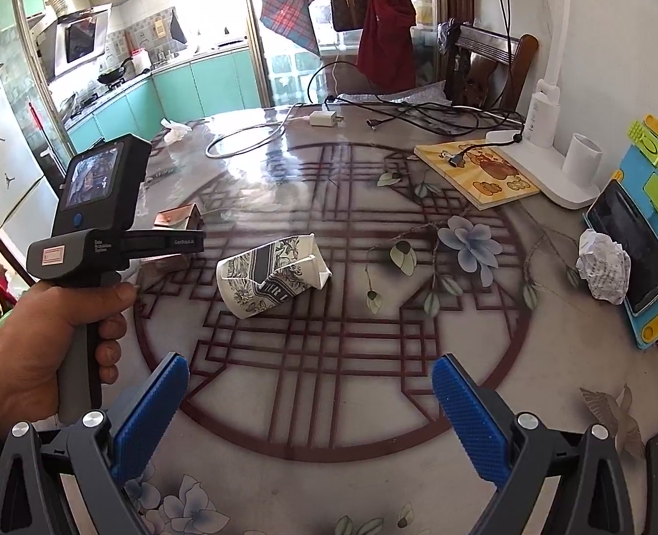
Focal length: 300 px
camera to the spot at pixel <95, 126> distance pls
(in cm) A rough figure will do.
150 centimeters

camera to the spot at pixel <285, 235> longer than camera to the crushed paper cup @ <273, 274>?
Yes

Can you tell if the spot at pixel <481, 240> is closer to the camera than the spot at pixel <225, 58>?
Yes

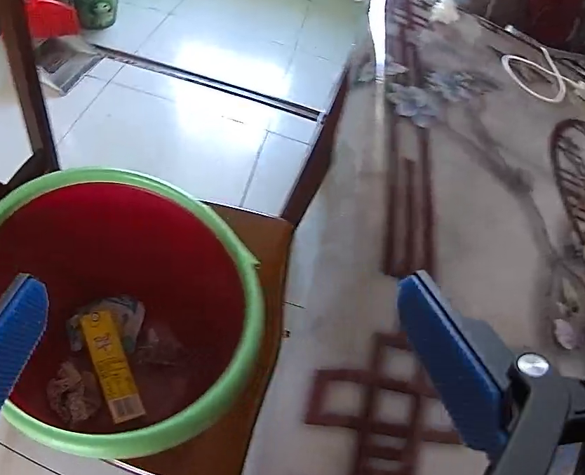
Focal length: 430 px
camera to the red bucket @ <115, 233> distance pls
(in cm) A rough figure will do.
41 centimeters

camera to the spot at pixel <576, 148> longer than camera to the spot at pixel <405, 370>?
Yes

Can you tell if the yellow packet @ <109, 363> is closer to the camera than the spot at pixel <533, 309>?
No

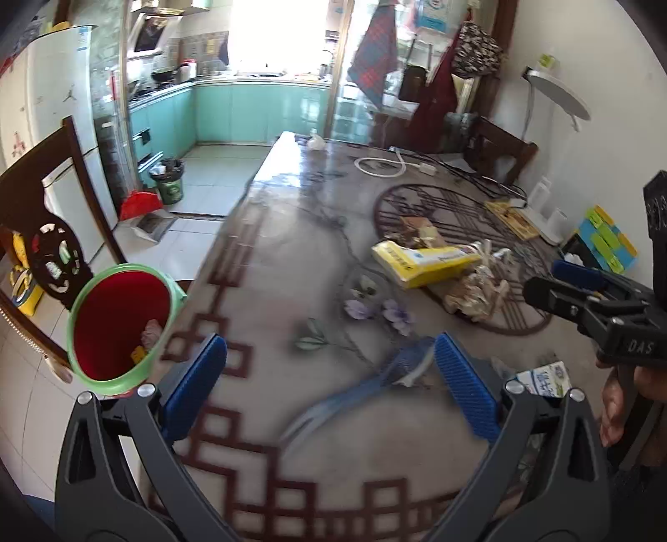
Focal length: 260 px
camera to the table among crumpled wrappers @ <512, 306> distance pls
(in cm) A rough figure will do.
34 centimeters

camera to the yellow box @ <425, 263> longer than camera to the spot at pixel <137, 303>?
No

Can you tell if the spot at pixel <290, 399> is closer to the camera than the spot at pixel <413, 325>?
Yes

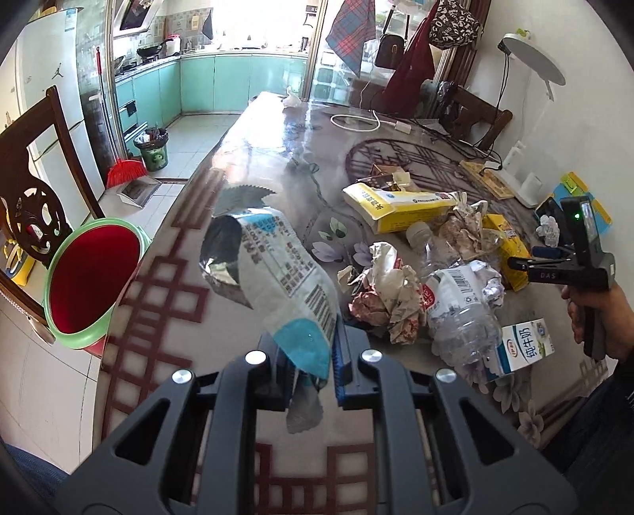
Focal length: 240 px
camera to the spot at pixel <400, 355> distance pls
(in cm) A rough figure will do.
20 centimeters

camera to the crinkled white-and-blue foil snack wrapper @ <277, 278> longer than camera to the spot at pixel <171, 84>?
No

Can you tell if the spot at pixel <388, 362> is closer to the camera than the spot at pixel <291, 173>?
Yes

